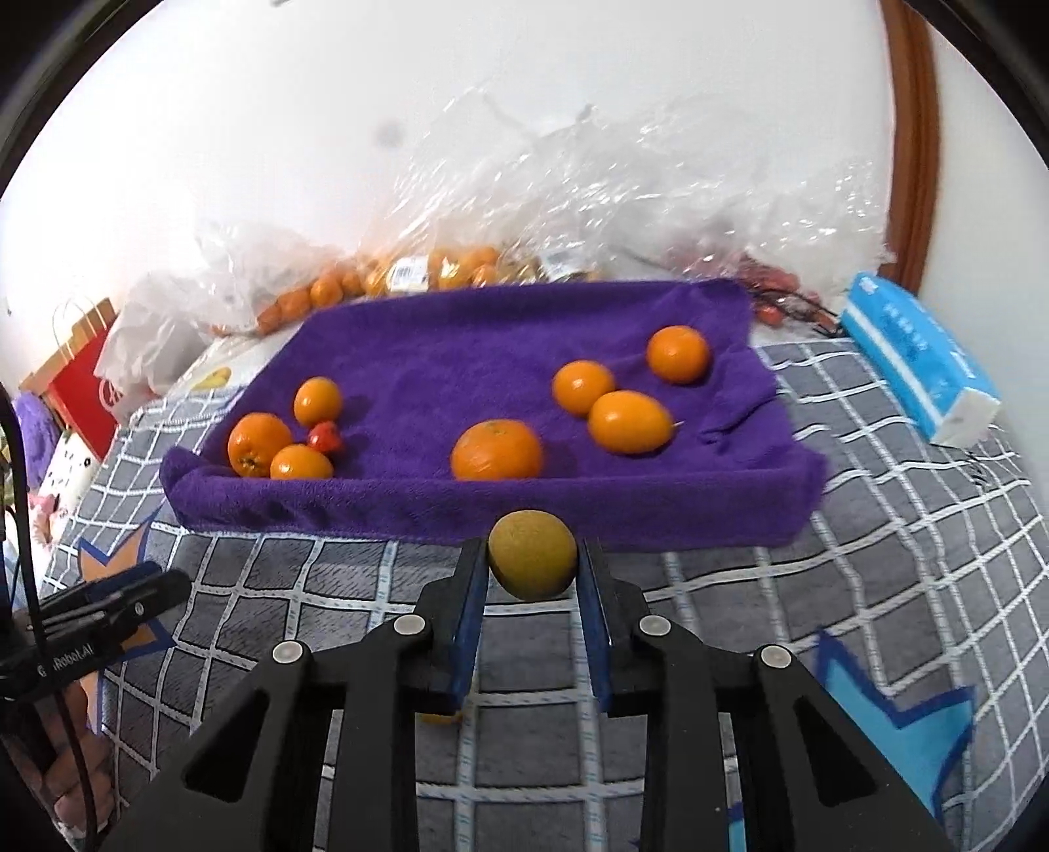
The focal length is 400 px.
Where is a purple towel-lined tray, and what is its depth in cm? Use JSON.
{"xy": [420, 367], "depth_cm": 28.3}
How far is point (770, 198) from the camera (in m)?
0.36
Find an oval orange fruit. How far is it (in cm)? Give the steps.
Location: (628, 421)
Edge pixels: (588, 423), (672, 423)
Size in the image = 672 - 588 = 84 px
True size ≈ 4.2 cm
Depth = focal length * true size / size in the image = 400 * 4.2 / 84 = 20.0 cm
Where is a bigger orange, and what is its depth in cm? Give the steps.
Location: (493, 447)
Edge pixels: (452, 451), (542, 447)
Size in the image = sqrt((542 - 452)^2 + (451 - 447)^2) = 90 px
True size ≈ 4.0 cm
Depth = focal length * true size / size in the image = 400 * 4.0 / 90 = 17.8 cm
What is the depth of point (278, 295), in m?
0.36
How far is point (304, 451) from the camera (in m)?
0.19
